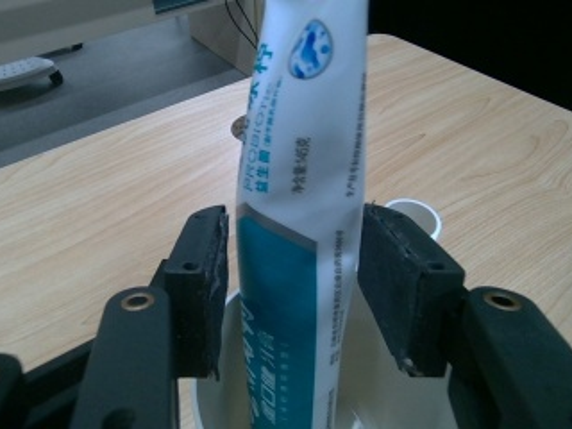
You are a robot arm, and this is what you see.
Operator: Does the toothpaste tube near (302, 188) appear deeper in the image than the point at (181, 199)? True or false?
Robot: False
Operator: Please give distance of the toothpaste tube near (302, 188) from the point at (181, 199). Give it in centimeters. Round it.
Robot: Roughly 21 centimeters
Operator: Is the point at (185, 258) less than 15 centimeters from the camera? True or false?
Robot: True
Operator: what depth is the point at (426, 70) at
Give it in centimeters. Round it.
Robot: Roughly 44 centimeters
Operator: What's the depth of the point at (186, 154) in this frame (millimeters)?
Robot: Roughly 333 millimeters
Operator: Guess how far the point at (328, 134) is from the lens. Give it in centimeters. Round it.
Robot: Roughly 10 centimeters
